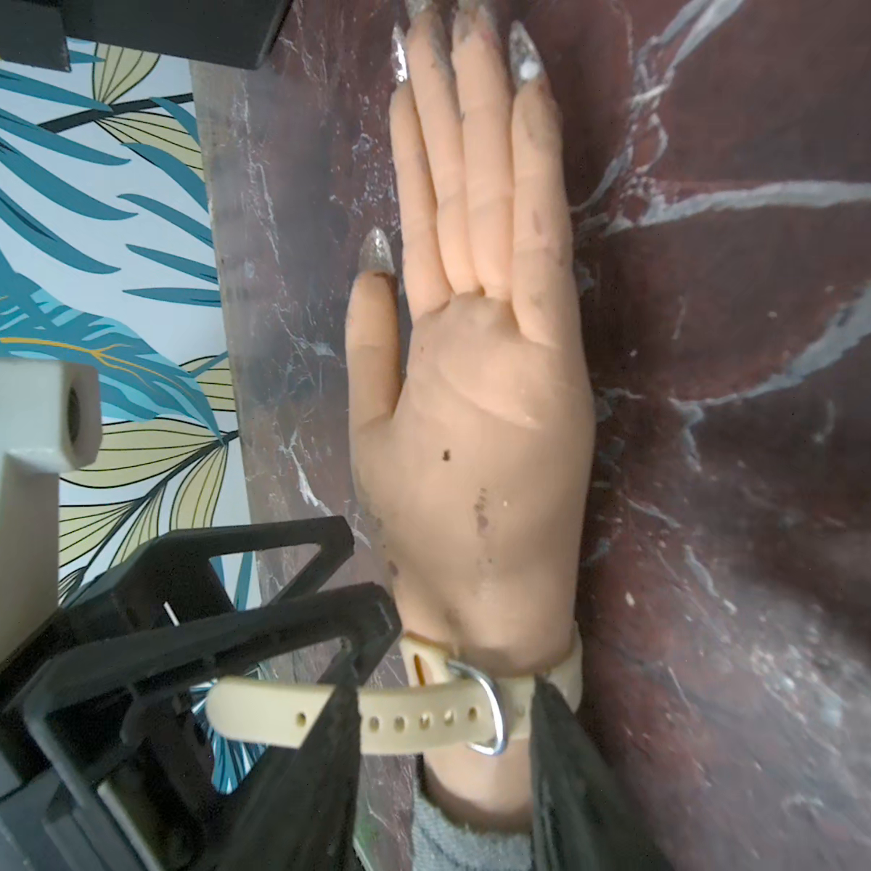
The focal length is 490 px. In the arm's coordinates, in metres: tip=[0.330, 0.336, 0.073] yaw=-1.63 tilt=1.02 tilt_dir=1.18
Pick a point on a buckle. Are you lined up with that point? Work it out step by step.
Buckle: at (483, 709)
Spot straight below the gripper: (641, 612)
Offset right in the picture ≈ -0.010 m
Offset up in the picture ≈ -0.016 m
Picture right, in the arm's axes = (cos(yaw), sin(yaw)) = (cos(-1.63), sin(-1.63)) = (-0.059, -0.998)
Picture up, in the arm's axes = (-sin(yaw), cos(yaw)) = (0.998, -0.059)
Move = offset right × picture right + offset up × picture up = -0.010 × (-0.059, -0.998) + (-0.016) × (0.998, -0.059) = (-0.015, 0.011) m
New position = tip + move = (0.330, 0.336) + (-0.015, 0.011) = (0.315, 0.347) m
Length of the move = √((-0.015)² + 0.011²) = 0.019 m
Lined up (within 0.02 m)? 0.019 < 0.02, so yes
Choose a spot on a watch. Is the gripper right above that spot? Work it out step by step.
Watch: at (405, 721)
Spot straight below the gripper: (641, 612)
Offset right in the picture ≈ -0.016 m
Offset up in the picture ≈ -0.016 m
Picture right, in the arm's axes = (cos(yaw), sin(yaw)) = (cos(-1.63), sin(-1.63)) = (-0.059, -0.998)
Picture up, in the arm's axes = (-sin(yaw), cos(yaw)) = (0.998, -0.059)
Move = offset right × picture right + offset up × picture up = -0.016 × (-0.059, -0.998) + (-0.016) × (0.998, -0.059) = (-0.015, 0.017) m
New position = tip + move = (0.330, 0.336) + (-0.015, 0.017) = (0.315, 0.353) m
Length of the move = √((-0.015)² + 0.017²) = 0.023 m
Lined up (within 0.02 m)? 0.023 ≥ 0.02, so no
